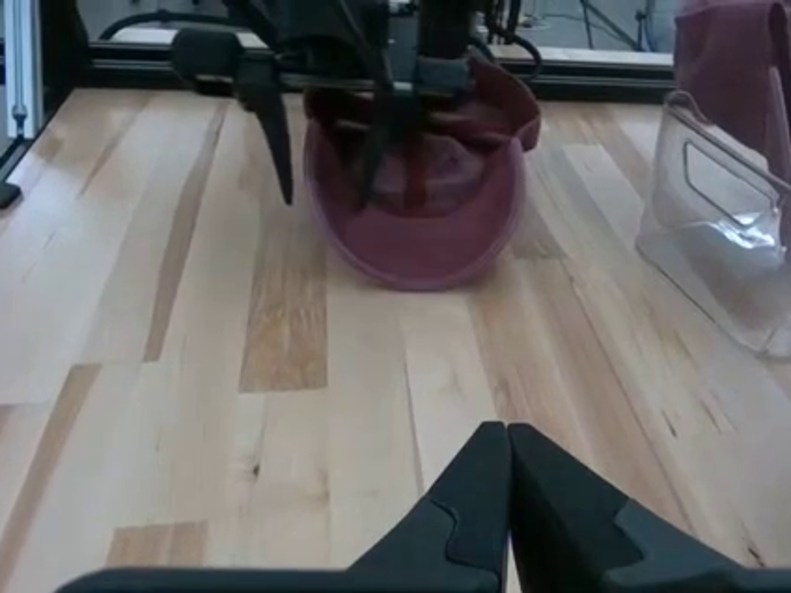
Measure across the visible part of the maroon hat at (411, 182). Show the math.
Physical size ≈ 14.4 cm
Edge pixels: (313, 202), (523, 161)
Size in pixels = √((523 − 313)² + (202 − 161)²) = 214 px
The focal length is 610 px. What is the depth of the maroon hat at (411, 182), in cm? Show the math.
Distance = focal length × physical size / size in pixels = 610 × 14.4 / 214 = 41.0 cm
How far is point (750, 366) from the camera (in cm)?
36.8
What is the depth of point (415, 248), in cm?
40.3
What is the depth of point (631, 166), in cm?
55.7
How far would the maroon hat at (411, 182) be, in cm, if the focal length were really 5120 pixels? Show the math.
Distance = focal length × physical size / size in pixels = 5120 × 14.4 / 214 = 344.5 cm
